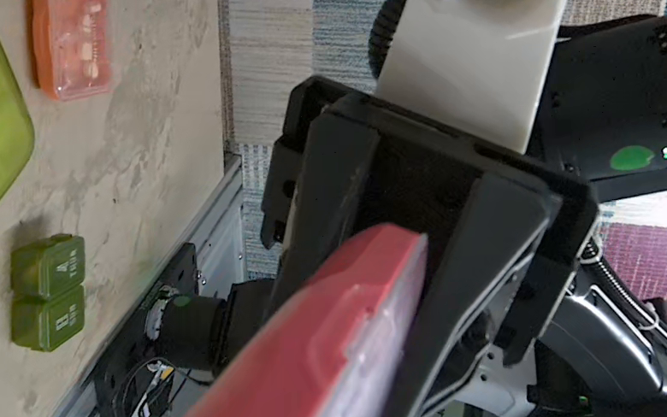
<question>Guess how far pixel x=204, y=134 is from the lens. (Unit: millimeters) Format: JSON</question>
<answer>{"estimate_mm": 644}</answer>
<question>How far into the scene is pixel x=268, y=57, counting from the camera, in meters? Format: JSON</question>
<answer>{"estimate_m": 0.741}</answer>
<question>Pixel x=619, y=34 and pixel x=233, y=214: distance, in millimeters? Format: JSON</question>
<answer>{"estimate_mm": 604}</answer>
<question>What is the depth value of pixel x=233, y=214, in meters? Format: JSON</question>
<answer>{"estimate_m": 0.776}</answer>
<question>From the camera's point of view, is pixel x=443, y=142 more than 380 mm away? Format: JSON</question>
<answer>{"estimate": false}</answer>
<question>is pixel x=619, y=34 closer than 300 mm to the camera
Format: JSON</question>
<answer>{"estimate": true}</answer>
